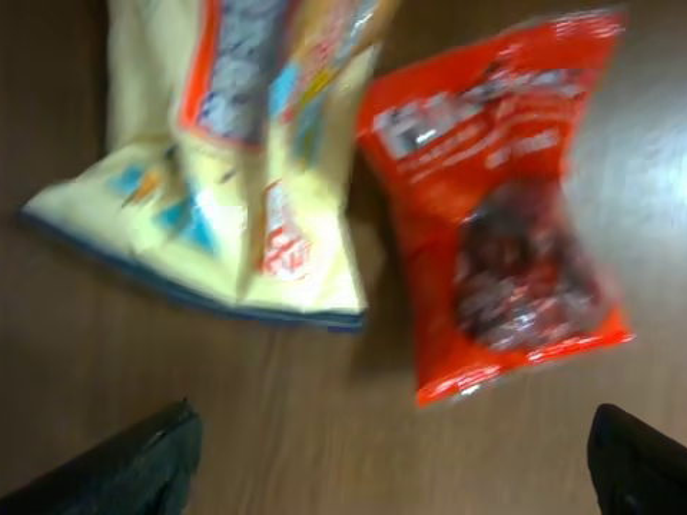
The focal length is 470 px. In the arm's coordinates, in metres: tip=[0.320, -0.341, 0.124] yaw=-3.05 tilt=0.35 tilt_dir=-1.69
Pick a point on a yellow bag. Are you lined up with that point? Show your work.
Yellow bag: pixel (225, 159)
Going straight down, the gripper lands at: (372, 305)
Gap right in the picture ≈ -0.057 m
Gap up in the picture ≈ 0.064 m
Picture right, in the arm's axes = (cos(yaw), sin(yaw)) = (cos(-3.05), sin(-3.05)) = (-0.996, -0.091)
Picture up, in the arm's axes = (-sin(yaw), cos(yaw)) = (0.091, -0.996)
Move = gap right * picture right + gap up * picture up = -0.057 * (-0.996, -0.091) + 0.064 * (0.091, -0.996) = (0.063, -0.059) m
New position = tip + move = (0.320, -0.341) + (0.063, -0.059) = (0.383, -0.400) m
Distance to move = sqrt(0.063^2 + (-0.059)^2) = 0.086 m
Lined up (within 0.02 m)? 0.086 >= 0.02, so no
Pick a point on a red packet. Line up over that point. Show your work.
Red packet: pixel (503, 215)
Going straight down, the gripper lands at: (372, 305)
Gap right in the picture ≈ 0.049 m
Gap up in the picture ≈ 0.044 m
Picture right, in the arm's axes = (cos(yaw), sin(yaw)) = (cos(-3.05), sin(-3.05)) = (-0.996, -0.091)
Picture up, in the arm's axes = (-sin(yaw), cos(yaw)) = (0.091, -0.996)
Move = gap right * picture right + gap up * picture up = 0.049 * (-0.996, -0.091) + 0.044 * (0.091, -0.996) = (-0.045, -0.048) m
New position = tip + move = (0.320, -0.341) + (-0.045, -0.048) = (0.275, -0.389) m
Distance to move = sqrt((-0.045)^2 + (-0.048)^2) = 0.066 m
Lined up to begin with (within 0.02 m)? 0.066 >= 0.02, so no
